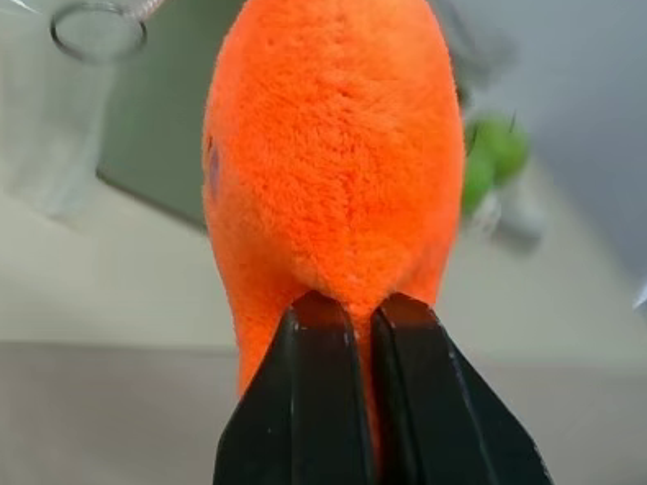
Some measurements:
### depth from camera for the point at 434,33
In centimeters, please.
around 9.8 cm

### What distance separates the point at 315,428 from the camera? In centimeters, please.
around 6.6 cm

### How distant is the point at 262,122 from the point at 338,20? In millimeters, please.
around 17 mm

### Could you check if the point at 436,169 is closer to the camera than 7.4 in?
yes

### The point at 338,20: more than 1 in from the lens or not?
yes

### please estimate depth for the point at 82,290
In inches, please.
around 11.2 in

